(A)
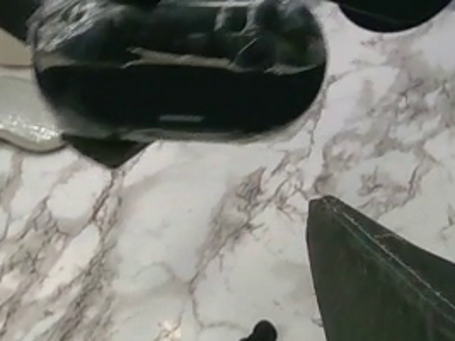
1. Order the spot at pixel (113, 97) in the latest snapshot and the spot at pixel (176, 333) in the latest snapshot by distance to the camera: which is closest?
spot at pixel (113, 97) in the latest snapshot
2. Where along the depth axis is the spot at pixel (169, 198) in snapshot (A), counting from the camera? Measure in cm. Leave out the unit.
53.6
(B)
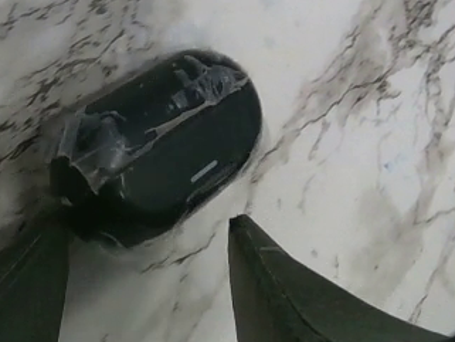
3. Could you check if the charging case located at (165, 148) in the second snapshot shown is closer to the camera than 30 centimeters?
yes
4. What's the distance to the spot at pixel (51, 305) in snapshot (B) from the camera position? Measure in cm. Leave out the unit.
12.4
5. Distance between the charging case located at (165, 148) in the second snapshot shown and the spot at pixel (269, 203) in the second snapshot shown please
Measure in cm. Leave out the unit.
7.2
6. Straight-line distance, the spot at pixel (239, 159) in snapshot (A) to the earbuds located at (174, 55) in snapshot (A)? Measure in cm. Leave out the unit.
42.7
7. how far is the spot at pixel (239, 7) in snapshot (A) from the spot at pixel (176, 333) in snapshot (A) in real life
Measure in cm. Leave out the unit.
33.5
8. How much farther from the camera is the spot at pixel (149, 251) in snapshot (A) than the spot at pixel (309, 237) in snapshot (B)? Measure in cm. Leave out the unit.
28.4
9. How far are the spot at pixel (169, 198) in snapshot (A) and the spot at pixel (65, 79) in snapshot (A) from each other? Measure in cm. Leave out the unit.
40.0
